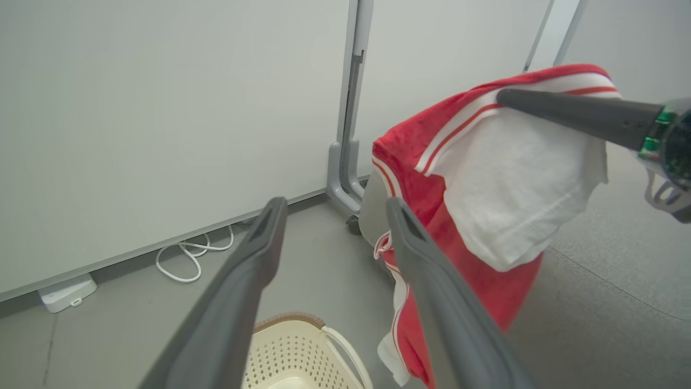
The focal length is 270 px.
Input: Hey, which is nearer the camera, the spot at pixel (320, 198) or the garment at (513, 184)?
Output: the garment at (513, 184)
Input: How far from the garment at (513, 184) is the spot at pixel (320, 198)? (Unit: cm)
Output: 83 centimetres
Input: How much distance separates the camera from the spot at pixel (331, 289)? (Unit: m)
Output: 0.66 metres
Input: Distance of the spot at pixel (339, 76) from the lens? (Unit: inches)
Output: 28 inches
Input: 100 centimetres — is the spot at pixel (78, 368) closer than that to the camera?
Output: yes
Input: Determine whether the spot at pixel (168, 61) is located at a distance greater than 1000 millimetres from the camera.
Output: no
